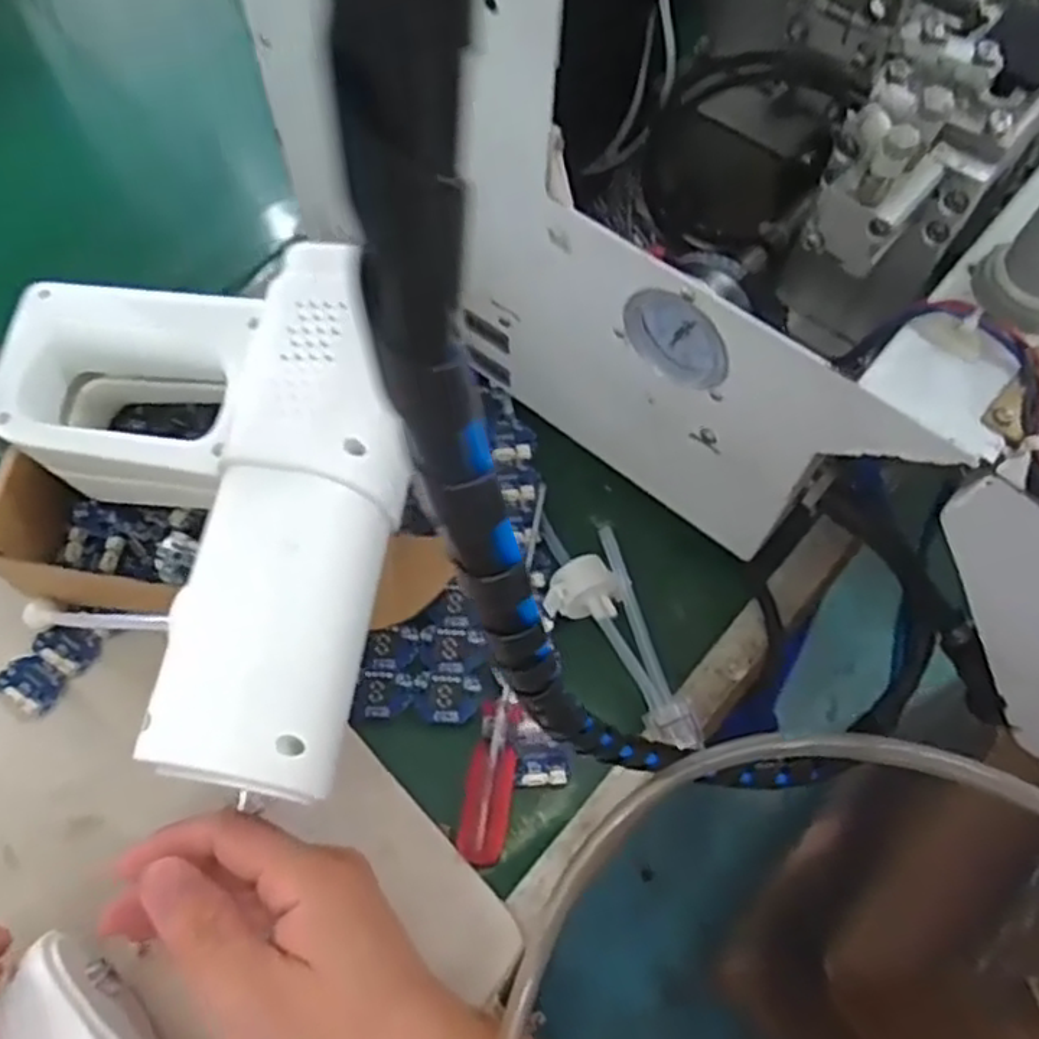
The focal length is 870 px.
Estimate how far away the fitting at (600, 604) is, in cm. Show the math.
Opposite edges: (595, 520), (697, 749)
Real size ≈ 11.3 cm
Size in pixels = √((697 − 595)² + (749 − 520)²) = 251 px
Distance from the camera = focal length × real size / size in pixels = 870 × 11.3 / 251 = 39.2 cm
